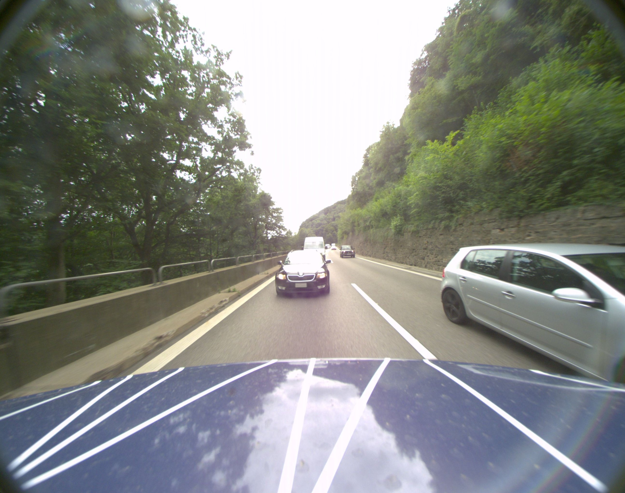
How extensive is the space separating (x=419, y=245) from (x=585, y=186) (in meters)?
8.15

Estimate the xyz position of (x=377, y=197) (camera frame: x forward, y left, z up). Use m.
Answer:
(39.86, -11.64, 9.44)

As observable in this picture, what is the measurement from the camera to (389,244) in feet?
64.3

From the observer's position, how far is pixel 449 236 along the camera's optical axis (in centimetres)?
1067

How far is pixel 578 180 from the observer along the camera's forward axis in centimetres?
545

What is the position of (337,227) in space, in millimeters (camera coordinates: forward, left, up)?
(60519, -6539, 5810)

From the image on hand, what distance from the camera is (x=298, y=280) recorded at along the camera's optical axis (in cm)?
654

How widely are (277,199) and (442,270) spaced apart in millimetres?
57081

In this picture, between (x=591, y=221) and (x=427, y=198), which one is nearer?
(x=591, y=221)

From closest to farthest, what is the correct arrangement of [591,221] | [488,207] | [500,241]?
1. [591,221]
2. [500,241]
3. [488,207]

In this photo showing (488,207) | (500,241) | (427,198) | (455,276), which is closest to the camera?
(455,276)

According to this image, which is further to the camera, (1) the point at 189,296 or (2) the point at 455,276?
(1) the point at 189,296

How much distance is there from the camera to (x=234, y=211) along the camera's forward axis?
24.1 m

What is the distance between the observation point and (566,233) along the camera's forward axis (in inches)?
224

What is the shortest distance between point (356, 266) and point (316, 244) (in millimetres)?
6760

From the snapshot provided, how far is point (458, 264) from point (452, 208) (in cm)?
862

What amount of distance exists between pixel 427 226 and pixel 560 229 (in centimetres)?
721

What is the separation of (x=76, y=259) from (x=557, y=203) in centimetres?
2316

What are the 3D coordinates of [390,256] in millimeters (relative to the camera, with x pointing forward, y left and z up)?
(18416, -6490, -672)

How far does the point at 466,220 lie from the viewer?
380 inches

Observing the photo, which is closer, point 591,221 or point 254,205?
point 591,221

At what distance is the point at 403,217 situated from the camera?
18.0m

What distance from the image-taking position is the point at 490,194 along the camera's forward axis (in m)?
8.54
